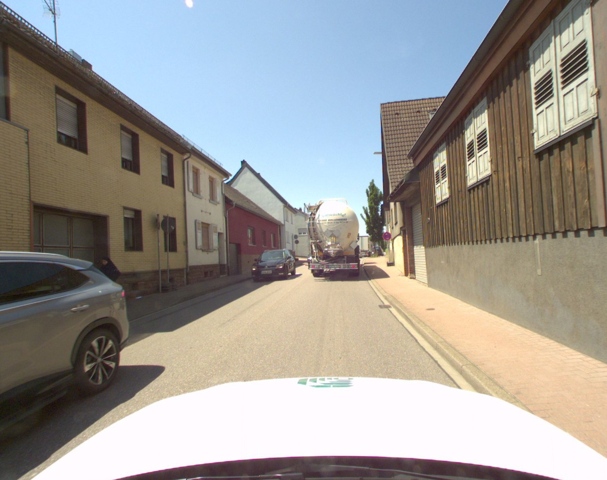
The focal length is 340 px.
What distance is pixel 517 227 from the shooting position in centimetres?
506

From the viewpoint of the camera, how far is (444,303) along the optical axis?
7.64m

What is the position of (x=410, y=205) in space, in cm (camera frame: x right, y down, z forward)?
(465, -146, 1472)

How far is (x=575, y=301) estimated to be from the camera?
3.89 m

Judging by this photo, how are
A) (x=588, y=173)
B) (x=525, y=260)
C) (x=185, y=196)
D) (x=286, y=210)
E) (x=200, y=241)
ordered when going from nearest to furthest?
(x=588, y=173) → (x=525, y=260) → (x=185, y=196) → (x=200, y=241) → (x=286, y=210)

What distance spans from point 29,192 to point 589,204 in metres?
10.3

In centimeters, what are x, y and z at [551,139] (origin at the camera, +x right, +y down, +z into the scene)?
(308, -123, 414)

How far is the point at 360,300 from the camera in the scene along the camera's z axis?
32.0 feet

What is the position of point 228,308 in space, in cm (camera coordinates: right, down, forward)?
(-197, 183, 930)

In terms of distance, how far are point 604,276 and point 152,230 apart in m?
13.3

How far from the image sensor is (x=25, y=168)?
7.93 metres

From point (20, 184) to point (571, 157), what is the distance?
10010 millimetres

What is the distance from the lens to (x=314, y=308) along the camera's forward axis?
866cm

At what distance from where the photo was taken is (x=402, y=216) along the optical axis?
51.5 ft

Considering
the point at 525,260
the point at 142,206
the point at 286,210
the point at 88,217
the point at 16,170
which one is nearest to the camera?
the point at 525,260

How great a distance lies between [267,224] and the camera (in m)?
33.3

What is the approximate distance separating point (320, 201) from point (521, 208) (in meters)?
11.8

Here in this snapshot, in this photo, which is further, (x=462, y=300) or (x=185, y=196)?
(x=185, y=196)

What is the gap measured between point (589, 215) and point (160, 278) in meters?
13.5

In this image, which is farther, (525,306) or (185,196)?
(185,196)

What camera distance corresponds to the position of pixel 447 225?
8.58 meters

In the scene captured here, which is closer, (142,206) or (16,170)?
(16,170)

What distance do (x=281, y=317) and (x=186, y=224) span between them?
1004 centimetres
